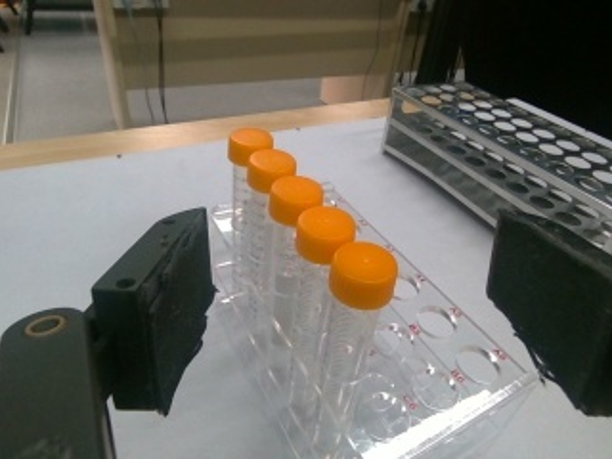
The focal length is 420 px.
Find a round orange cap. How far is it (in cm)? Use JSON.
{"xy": [326, 224], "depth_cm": 14.3}
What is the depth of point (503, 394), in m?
0.16
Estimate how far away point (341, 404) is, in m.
0.15
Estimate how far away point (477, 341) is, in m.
0.17
